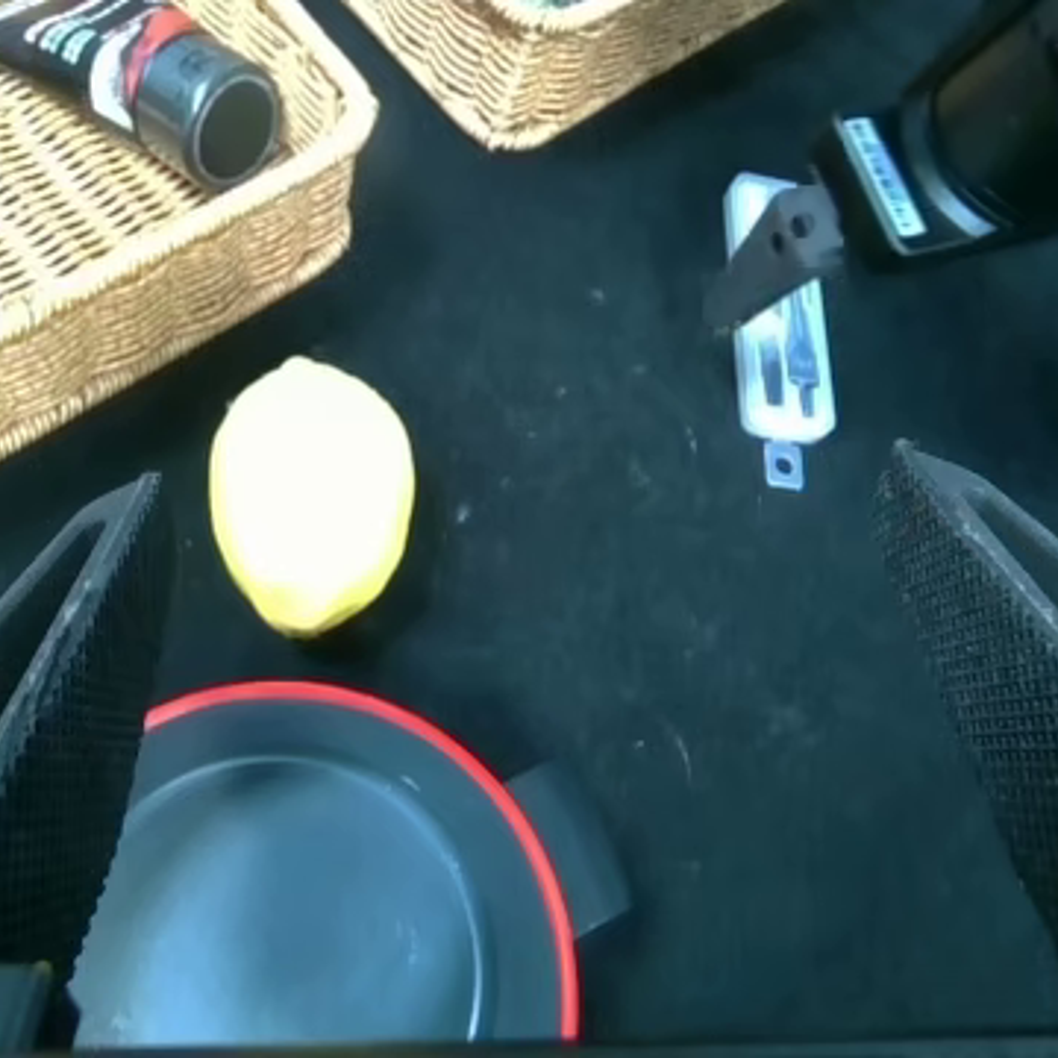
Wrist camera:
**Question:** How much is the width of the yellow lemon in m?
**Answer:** 0.067

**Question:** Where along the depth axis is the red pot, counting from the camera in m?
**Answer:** 0.287

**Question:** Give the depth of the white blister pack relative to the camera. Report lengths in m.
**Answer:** 0.391

